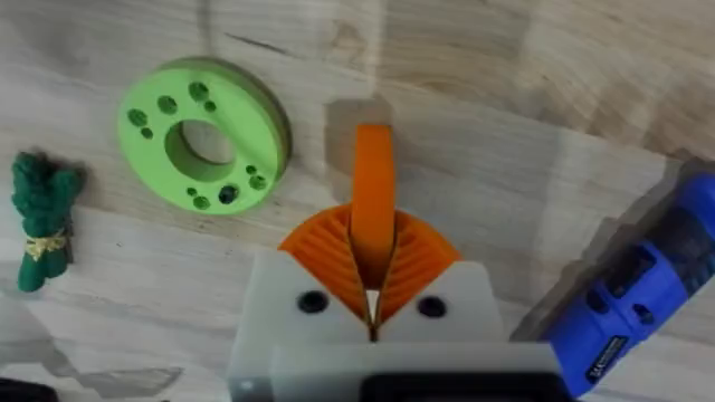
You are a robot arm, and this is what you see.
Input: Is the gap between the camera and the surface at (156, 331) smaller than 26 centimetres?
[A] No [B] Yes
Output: [A]
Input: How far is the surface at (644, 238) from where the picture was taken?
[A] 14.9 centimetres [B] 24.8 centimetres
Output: [B]
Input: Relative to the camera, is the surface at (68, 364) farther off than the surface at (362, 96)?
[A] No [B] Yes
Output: [B]
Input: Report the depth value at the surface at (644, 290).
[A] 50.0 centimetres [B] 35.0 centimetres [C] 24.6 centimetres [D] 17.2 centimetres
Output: [C]
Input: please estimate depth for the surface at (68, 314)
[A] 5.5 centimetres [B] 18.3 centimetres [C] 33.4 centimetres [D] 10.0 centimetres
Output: [C]
